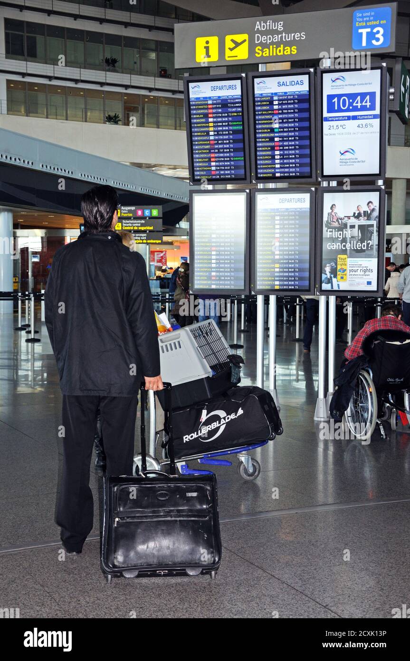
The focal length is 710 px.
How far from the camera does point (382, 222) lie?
7.00m

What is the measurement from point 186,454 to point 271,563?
1.37 metres

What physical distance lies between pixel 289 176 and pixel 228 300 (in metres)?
14.9

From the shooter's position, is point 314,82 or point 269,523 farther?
point 314,82

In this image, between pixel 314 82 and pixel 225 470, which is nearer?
pixel 225 470

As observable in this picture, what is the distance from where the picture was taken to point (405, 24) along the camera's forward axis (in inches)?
1763

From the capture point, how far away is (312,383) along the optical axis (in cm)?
1013

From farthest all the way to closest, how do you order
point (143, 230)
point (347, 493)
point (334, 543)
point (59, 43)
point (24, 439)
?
point (59, 43)
point (143, 230)
point (24, 439)
point (347, 493)
point (334, 543)

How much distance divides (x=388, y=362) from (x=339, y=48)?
9.94ft

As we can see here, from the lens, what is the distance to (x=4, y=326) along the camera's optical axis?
20719 millimetres

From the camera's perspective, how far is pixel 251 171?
24.0 feet

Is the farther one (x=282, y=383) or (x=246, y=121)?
(x=282, y=383)

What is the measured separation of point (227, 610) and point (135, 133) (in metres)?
41.7

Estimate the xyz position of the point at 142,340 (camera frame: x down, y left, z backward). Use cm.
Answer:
(5, 31, -353)

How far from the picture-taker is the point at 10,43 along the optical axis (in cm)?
4228

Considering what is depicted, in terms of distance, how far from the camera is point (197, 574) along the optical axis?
11.2 ft

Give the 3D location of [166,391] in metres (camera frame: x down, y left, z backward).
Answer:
(0.34, 0.22, -3.99)

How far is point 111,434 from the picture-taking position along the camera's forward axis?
12.0ft

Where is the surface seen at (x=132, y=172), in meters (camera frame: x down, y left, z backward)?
(-7.02, 3.22, -31.70)

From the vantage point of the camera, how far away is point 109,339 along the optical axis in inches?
138

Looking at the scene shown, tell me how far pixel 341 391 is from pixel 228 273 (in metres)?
1.82

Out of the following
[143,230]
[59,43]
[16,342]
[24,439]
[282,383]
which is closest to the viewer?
[24,439]

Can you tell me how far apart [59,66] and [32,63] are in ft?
5.60
